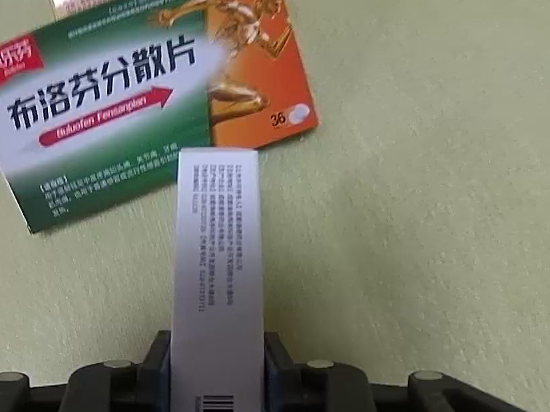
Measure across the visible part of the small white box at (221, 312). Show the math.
Real size ≈ 2.0 cm
Endpoints: (173, 312), (262, 313)
Apparent size = √((262 - 173)² + (313 - 312)²) = 89 px
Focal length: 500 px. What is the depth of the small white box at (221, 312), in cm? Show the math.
Depth = focal length × real size / apparent size = 500 × 2.0 / 89 = 11.2 cm
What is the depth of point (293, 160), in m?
0.23
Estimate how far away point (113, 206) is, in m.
0.23
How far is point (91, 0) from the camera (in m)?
0.20
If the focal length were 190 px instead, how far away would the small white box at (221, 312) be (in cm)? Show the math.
Depth = focal length × real size / apparent size = 190 × 2.0 / 89 = 4.3 cm
